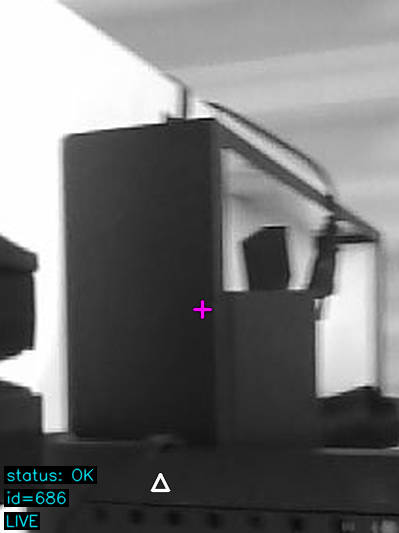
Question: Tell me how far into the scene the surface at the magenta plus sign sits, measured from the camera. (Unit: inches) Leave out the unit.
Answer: 14.8

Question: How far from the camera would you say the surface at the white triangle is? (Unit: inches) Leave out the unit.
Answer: 13.5

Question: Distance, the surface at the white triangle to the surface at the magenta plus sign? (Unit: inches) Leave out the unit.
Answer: 2.9

